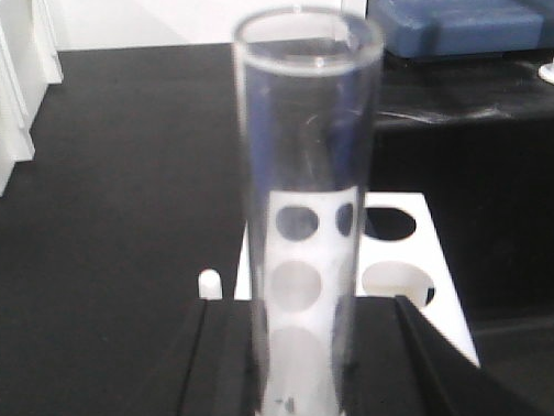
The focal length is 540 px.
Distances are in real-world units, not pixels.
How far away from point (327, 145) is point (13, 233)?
31.9 centimetres

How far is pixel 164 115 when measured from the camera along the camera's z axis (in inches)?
18.56

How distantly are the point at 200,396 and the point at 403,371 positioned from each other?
0.033 meters

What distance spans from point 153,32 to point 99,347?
0.412 meters

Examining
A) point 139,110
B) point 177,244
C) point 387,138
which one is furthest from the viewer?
point 139,110

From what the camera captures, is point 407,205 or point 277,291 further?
point 407,205

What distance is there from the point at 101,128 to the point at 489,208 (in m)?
0.360

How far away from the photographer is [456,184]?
49.1 centimetres

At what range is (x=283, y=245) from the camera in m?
0.089

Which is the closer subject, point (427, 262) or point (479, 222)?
point (427, 262)

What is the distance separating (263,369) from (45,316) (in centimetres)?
23.0

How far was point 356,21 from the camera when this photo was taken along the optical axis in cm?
8.5

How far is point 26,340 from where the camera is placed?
28.1cm

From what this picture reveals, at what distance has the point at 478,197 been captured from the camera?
505 millimetres

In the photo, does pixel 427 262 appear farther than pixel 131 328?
No

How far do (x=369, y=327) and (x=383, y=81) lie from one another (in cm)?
44.8

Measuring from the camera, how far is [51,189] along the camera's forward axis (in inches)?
15.14

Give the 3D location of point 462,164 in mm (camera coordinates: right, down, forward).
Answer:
(164, -38, 476)

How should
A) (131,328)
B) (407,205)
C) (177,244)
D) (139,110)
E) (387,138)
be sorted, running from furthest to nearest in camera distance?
(139,110)
(387,138)
(177,244)
(131,328)
(407,205)

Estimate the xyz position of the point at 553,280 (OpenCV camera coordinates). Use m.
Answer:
(0.301, 0.079, 0.587)

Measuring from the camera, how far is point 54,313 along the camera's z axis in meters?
0.295

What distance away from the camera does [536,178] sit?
0.500 metres

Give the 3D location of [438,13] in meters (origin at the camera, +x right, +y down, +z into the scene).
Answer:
(0.159, -0.191, 0.526)
